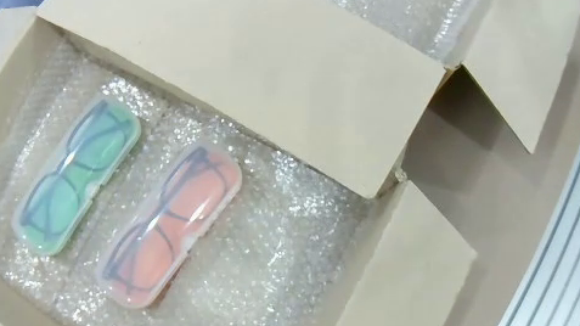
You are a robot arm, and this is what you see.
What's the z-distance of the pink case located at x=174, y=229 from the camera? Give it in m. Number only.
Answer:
0.394
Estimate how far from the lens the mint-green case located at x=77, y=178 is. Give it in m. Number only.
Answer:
0.393
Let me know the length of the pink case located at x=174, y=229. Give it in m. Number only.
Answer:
0.173
